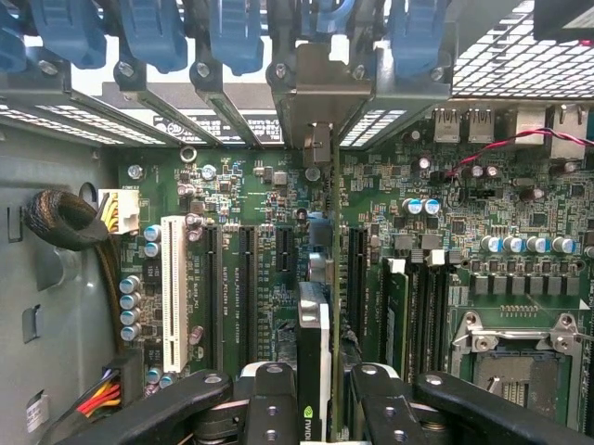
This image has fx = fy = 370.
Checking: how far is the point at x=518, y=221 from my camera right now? 206 millimeters
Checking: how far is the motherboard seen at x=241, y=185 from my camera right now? 206 millimeters
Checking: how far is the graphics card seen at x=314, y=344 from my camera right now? 130 millimeters
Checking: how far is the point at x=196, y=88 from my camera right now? 97 millimeters
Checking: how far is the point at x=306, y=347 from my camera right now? 130 millimeters
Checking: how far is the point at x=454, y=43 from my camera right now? 94 millimeters
